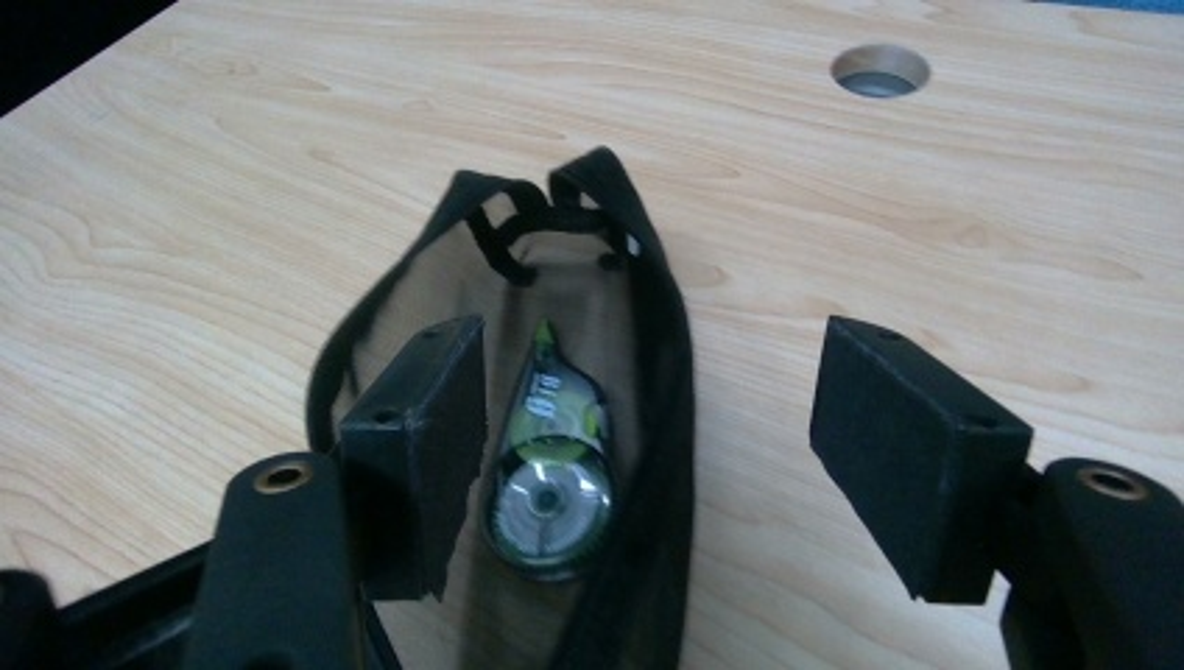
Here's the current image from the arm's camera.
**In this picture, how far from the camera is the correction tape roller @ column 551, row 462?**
Roughly 8.2 in.

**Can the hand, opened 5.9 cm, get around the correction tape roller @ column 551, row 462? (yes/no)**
Yes.

